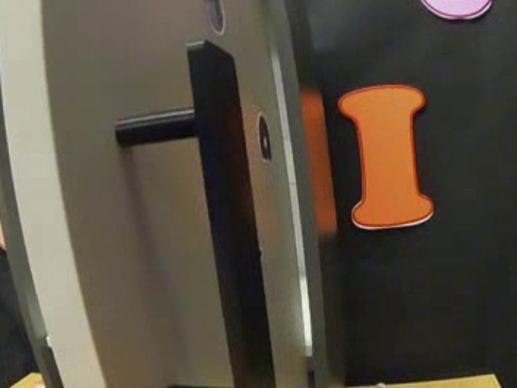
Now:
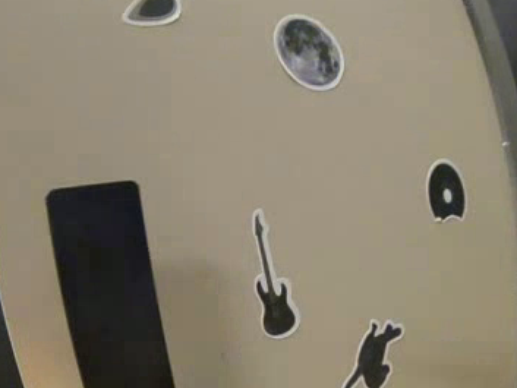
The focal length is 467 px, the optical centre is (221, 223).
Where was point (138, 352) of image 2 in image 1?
moved
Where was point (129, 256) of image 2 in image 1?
moved
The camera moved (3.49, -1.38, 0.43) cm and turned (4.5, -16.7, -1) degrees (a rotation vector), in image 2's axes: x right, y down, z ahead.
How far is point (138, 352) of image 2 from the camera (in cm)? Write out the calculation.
In image 1: it moved, so can't triangulate
Depth ≈ 15.6 cm
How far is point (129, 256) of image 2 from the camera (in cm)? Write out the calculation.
In image 1: it moved, so can't triangulate
Depth ≈ 15.7 cm
